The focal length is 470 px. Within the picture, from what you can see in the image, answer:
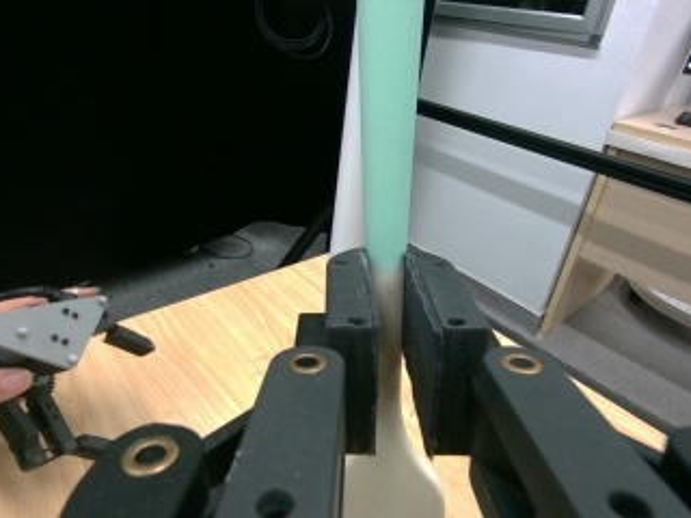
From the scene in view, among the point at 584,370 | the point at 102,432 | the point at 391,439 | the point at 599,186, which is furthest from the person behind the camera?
the point at 584,370

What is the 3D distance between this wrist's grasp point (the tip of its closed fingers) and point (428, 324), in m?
0.034

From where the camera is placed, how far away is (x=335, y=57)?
1.801m

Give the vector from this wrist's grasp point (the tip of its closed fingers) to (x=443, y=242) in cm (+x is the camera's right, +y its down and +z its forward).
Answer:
(38.3, -7.1, 176.7)

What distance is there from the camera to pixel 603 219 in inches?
54.99

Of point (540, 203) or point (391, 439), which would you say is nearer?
point (391, 439)

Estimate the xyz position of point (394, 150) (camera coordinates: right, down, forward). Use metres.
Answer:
(0.009, -0.020, 0.088)

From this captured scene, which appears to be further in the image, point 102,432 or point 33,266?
point 33,266

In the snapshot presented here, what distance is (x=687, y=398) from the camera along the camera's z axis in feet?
4.736

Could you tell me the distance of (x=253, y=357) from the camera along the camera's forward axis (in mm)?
540

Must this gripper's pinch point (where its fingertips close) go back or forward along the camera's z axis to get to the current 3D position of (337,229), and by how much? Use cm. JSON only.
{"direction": "forward", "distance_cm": 8.0}

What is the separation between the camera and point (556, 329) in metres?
1.687

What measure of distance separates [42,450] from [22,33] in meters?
1.211

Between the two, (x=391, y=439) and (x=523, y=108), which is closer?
(x=391, y=439)

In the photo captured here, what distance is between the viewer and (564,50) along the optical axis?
1324 millimetres

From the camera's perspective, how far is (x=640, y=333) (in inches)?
67.75

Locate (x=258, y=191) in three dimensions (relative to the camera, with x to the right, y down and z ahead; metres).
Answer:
(-0.346, -0.269, 1.859)

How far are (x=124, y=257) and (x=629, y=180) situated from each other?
1.534 metres

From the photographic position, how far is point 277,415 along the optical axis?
0.058 meters

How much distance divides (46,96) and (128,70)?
228mm

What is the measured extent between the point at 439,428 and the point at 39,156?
5.003 feet

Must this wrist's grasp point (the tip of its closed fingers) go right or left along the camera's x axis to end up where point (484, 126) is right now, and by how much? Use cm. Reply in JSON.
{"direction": "right", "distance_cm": 36.6}

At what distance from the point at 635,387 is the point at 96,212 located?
178.1 cm

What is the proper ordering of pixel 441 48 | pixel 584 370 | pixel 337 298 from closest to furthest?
pixel 337 298, pixel 584 370, pixel 441 48

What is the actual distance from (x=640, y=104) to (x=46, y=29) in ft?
5.352

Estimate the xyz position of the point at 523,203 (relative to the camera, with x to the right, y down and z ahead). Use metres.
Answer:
(0.597, -0.185, 1.574)

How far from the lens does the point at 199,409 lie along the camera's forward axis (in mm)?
470
